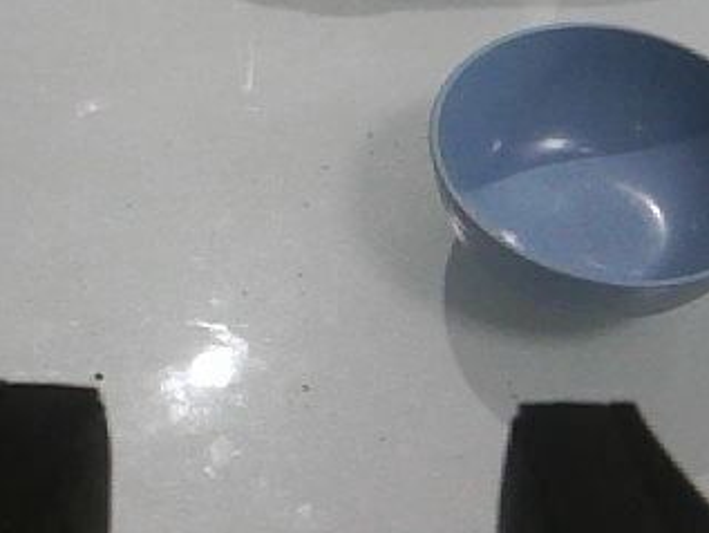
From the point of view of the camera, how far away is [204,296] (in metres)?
0.436

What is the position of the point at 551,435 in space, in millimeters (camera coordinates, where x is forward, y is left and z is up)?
(107, -19, -16)

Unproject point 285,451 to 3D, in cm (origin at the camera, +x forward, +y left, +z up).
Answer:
(39.7, 2.5, -6.6)

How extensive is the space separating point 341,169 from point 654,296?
0.153 meters

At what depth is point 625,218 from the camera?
0.463m

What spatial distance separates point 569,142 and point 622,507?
39.5 centimetres

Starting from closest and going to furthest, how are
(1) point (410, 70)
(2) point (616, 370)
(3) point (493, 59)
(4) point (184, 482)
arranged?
1. (4) point (184, 482)
2. (2) point (616, 370)
3. (3) point (493, 59)
4. (1) point (410, 70)

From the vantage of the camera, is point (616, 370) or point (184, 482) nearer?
point (184, 482)

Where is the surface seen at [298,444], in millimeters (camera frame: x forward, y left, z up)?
(399, 20, -64)

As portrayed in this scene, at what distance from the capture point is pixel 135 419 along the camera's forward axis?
1.321 feet

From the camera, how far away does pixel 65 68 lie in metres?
0.511

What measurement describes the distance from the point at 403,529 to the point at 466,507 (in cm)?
2.4

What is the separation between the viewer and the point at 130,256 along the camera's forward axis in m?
0.447

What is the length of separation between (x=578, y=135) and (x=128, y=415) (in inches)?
8.84

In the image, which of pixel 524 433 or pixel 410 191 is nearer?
pixel 524 433

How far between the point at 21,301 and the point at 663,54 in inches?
11.04

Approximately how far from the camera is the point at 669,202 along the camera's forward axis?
0.463m

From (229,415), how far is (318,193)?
113 mm

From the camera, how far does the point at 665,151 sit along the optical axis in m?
0.468

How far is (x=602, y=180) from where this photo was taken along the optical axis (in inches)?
18.64

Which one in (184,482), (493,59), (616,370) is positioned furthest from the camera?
(493,59)

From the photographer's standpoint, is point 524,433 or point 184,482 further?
point 184,482

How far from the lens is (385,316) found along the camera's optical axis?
0.434 metres
